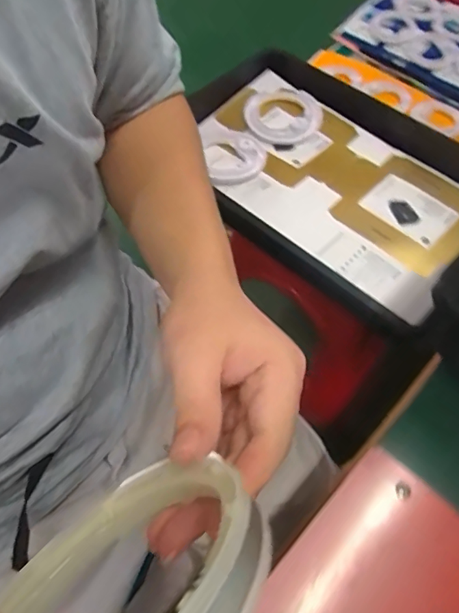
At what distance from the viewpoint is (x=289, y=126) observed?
85.5cm

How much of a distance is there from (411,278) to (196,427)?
555 millimetres

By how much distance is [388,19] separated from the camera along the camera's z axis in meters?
1.375

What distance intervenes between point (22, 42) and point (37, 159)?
0.058m

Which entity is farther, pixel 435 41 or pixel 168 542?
pixel 435 41

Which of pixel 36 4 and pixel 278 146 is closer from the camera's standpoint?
pixel 36 4

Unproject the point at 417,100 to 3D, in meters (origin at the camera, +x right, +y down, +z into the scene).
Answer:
(0.487, -0.532, 1.256)

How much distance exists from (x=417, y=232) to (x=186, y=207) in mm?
524

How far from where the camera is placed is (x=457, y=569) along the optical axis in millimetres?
245

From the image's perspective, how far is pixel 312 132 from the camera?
33.80 inches

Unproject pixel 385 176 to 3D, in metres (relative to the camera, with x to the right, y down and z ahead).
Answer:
(0.255, -0.213, 0.796)

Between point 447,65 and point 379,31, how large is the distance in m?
0.215

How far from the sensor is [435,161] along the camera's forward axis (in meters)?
0.810

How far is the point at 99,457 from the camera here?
0.452 metres

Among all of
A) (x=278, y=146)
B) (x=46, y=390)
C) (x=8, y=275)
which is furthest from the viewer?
(x=278, y=146)

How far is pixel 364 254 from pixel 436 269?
0.101 m

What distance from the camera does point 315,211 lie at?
2.515 feet

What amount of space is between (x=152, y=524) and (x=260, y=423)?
0.225 ft

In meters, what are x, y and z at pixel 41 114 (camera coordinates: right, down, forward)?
(-0.093, -0.095, 0.240)

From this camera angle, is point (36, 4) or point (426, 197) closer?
point (36, 4)

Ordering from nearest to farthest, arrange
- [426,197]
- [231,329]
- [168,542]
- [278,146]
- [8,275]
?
1. [168,542]
2. [231,329]
3. [8,275]
4. [426,197]
5. [278,146]

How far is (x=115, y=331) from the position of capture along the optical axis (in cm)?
43.8

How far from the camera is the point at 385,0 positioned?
4.677ft
